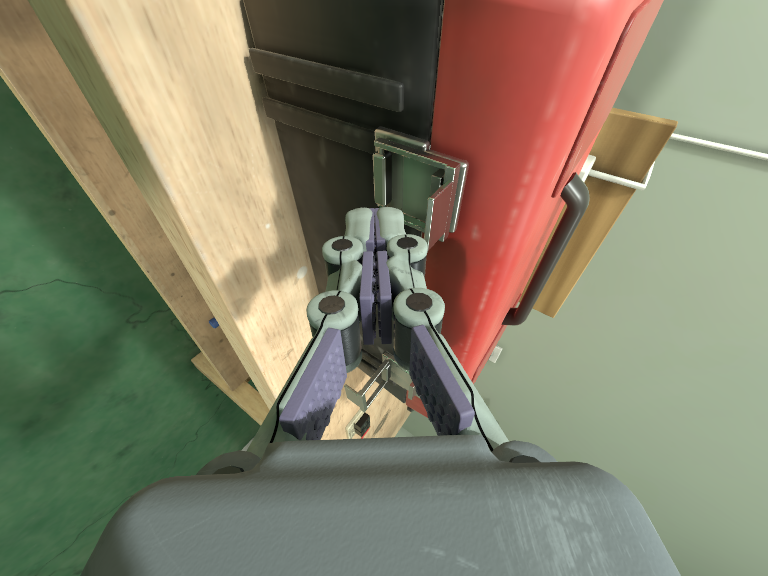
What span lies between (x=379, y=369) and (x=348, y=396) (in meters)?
0.045

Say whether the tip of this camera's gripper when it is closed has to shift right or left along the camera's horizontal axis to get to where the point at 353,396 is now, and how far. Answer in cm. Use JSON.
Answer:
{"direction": "left", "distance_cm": 2.6}

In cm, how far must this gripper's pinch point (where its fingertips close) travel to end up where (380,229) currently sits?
1.2

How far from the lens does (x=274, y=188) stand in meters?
0.249

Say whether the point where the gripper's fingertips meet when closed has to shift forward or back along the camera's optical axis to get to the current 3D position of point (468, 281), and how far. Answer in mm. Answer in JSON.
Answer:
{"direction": "forward", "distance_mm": 61}

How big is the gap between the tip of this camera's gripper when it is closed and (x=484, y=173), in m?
0.062

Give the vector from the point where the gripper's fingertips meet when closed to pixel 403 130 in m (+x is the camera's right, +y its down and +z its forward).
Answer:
(0.013, -0.060, 0.020)

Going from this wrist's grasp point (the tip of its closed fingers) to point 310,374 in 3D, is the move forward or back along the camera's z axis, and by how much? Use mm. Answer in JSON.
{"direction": "back", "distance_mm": 61}

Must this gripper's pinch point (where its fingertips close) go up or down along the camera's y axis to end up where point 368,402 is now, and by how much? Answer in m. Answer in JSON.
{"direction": "down", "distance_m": 0.136}

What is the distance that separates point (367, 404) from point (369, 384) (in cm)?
3.9

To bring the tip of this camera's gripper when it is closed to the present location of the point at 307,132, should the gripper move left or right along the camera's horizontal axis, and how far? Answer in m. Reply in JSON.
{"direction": "left", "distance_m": 0.044}

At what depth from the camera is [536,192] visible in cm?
14.6

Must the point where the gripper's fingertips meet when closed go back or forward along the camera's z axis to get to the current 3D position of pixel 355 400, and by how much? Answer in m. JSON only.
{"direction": "forward", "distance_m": 0.189}

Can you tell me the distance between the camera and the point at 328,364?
0.084 m

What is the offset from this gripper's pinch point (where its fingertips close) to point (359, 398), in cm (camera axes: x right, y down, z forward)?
(-2.0, 12.2, 17.5)

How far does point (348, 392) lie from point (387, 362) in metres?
0.048

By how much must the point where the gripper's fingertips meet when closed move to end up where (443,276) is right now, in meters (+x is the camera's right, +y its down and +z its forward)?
(0.042, 0.009, 0.071)

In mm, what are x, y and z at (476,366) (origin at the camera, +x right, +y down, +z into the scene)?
(88, 75, 312)

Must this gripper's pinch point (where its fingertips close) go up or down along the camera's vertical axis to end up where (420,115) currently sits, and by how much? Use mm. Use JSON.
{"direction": "up", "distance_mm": 62}

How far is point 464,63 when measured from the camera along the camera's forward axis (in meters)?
0.125
